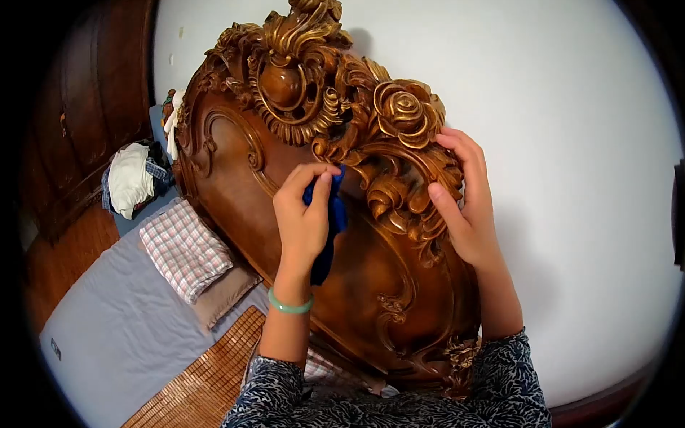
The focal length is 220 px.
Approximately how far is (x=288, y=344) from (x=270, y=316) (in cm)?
5.3

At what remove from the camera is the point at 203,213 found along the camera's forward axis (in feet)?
3.854

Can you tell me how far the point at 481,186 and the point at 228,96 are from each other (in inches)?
23.74

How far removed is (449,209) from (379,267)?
0.274 m

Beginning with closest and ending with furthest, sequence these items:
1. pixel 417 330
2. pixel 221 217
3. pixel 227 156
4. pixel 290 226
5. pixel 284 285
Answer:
pixel 290 226
pixel 284 285
pixel 417 330
pixel 227 156
pixel 221 217

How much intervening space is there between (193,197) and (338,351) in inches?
48.22

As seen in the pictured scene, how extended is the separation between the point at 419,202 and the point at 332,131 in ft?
0.549

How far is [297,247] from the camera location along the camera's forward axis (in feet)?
0.794

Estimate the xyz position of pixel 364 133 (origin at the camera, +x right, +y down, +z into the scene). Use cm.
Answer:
(2.6, -9.9, 25.7)

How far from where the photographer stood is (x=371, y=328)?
649 millimetres

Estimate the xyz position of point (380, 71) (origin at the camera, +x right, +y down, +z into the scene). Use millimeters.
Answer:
(45, -179, 233)

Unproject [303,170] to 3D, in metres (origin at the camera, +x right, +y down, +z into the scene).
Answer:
(-0.045, -0.050, 0.249)

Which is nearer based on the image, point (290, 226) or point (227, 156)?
point (290, 226)

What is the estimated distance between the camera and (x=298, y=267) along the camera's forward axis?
0.251 meters

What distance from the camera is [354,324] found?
703 millimetres

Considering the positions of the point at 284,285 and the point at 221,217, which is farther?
the point at 221,217

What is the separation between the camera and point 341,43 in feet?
0.779

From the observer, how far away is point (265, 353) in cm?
30.0

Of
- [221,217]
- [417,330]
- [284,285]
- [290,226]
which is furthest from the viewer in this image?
[221,217]

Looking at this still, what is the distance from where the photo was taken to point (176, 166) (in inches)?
40.96

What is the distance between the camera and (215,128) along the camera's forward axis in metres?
0.589

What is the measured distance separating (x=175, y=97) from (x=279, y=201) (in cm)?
98.5

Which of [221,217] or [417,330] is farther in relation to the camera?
[221,217]
